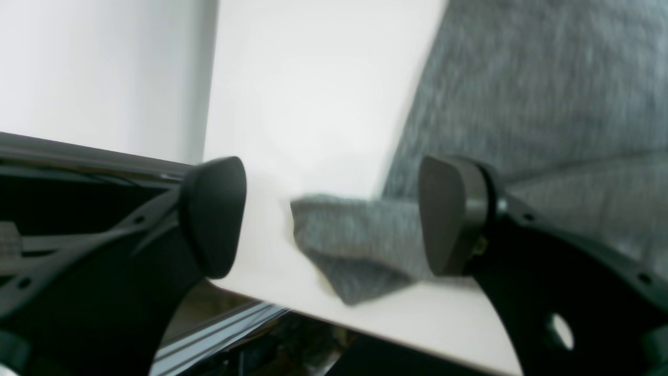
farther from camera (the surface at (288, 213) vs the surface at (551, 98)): surface at (288, 213)
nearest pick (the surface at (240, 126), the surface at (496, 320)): surface at (496, 320)
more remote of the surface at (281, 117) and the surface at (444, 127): surface at (281, 117)
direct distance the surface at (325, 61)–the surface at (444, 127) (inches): 5.2
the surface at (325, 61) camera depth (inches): 10.7
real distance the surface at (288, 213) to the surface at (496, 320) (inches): 7.5
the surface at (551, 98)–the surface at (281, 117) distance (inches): 8.8
